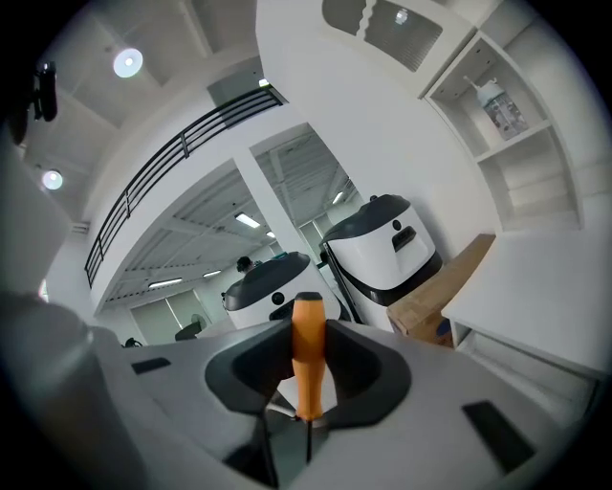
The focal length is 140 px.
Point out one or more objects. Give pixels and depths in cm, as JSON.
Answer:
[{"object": "screwdriver", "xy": [307, 352], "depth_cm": 9.7}]

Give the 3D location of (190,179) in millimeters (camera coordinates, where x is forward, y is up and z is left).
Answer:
(1364, 827, 1411)

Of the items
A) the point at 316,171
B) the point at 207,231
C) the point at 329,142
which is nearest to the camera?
the point at 329,142

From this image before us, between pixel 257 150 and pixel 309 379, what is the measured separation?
2028mm

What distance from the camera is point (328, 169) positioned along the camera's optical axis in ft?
11.367

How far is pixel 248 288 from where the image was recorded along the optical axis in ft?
1.916

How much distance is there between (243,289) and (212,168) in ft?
5.220

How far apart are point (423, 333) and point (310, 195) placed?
4.656m

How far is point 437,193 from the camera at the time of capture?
62.2 cm

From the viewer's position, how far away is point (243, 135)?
4.597 feet

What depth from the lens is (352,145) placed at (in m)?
1.072

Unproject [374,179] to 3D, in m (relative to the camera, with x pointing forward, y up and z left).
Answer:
(1.093, 0.580, -0.558)

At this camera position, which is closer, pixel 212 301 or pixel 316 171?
pixel 316 171

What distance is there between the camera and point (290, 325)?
0.098m

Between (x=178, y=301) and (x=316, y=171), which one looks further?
(x=178, y=301)

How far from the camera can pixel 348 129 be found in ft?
3.178

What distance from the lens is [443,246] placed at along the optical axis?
29.60 inches

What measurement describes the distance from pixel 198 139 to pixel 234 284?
8.083ft
